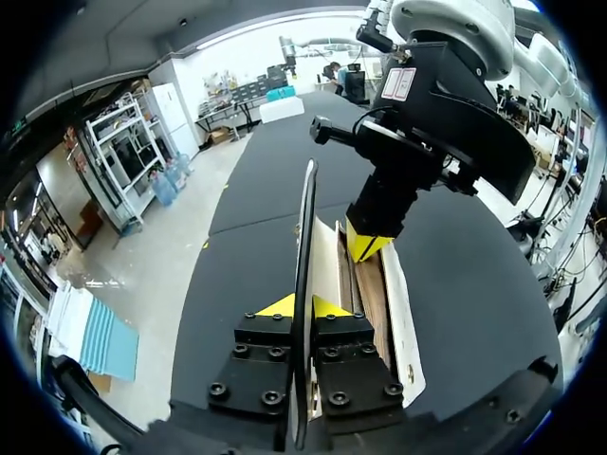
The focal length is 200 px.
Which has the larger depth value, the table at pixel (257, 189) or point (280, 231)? the table at pixel (257, 189)
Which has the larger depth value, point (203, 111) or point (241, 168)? point (203, 111)
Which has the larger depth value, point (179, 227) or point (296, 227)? point (179, 227)
